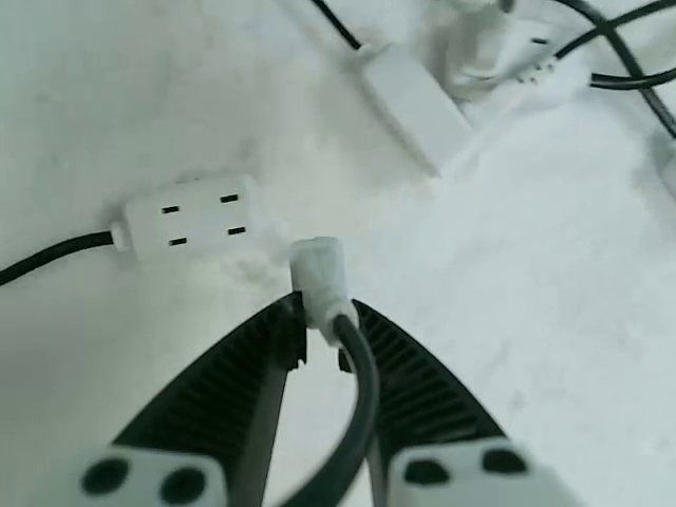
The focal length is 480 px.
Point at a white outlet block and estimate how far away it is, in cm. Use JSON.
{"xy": [190, 217], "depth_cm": 19.5}
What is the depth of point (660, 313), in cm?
21.1
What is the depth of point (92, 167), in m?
0.19
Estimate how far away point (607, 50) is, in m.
0.21
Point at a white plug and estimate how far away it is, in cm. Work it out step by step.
Pixel: (317, 273)
Edges: (302, 297), (346, 287)
Span in pixels = √((346 - 302)² + (297 - 287)²) = 45 px
True span ≈ 1.3 cm
Depth = focal length × true span / span in pixels = 480 × 1.3 / 45 = 13.9 cm
